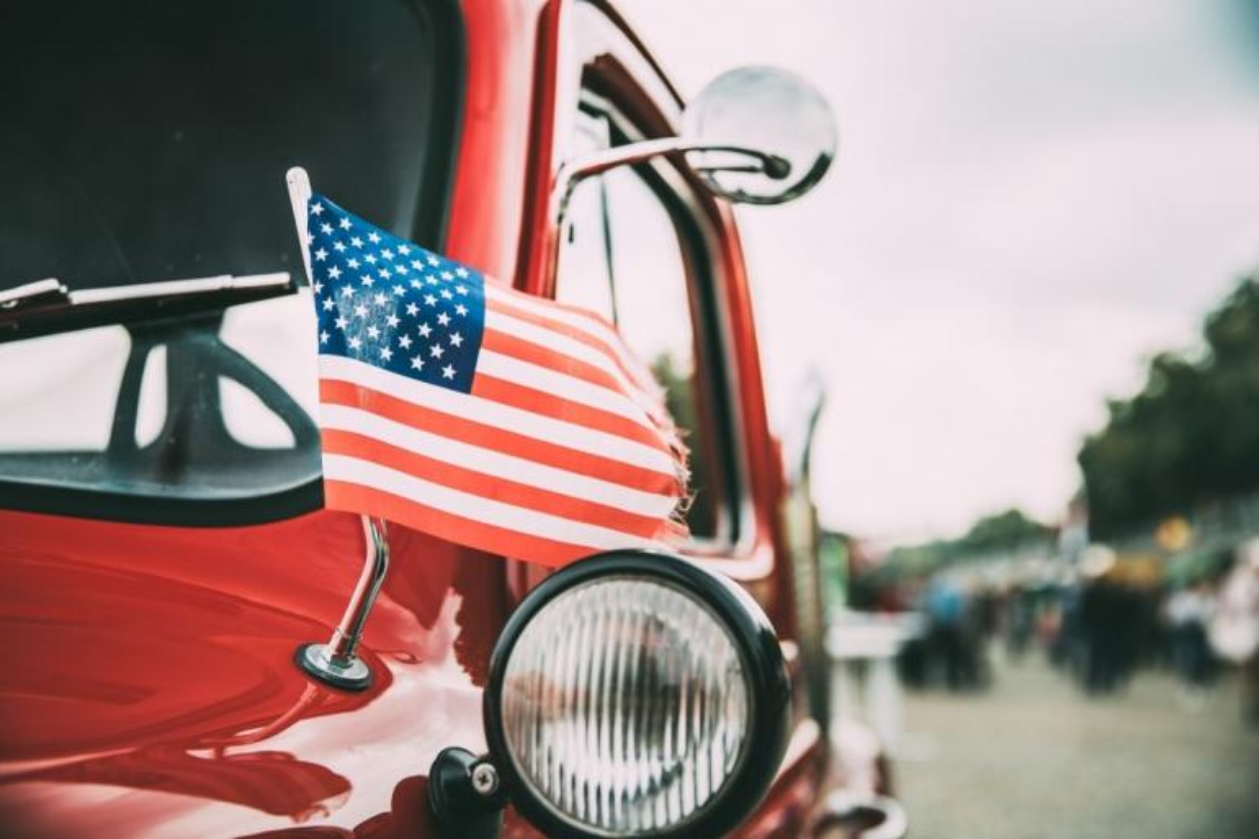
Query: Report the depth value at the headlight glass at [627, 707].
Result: About 1.06 meters
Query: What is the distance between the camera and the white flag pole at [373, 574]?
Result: About 1.14 meters
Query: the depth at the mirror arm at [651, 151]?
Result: About 1.32 meters
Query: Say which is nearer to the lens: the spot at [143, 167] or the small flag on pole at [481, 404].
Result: The small flag on pole at [481, 404]
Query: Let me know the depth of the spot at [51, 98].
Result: About 1.57 meters
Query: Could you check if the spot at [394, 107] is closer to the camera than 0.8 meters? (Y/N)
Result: N
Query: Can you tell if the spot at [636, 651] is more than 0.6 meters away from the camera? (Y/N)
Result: Y
